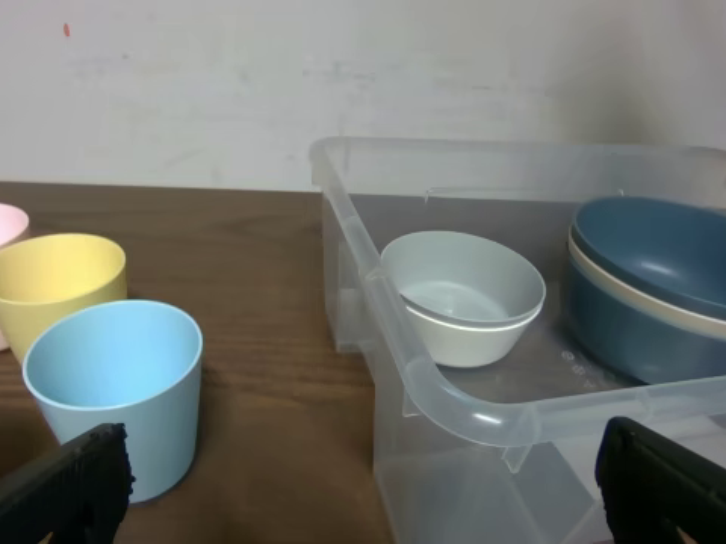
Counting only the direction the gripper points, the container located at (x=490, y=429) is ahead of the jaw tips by 43 millimetres.
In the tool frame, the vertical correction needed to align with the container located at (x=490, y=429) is 37 millimetres down.
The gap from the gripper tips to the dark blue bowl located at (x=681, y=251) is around 435 millimetres.
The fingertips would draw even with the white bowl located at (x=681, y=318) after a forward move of 196 millimetres.
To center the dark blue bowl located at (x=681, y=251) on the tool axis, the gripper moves 282 millimetres right and 96 millimetres down.
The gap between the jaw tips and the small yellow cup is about 293 millimetres.
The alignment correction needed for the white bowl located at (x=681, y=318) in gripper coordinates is 208 millimetres right and 90 millimetres down.
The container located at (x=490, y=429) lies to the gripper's right.
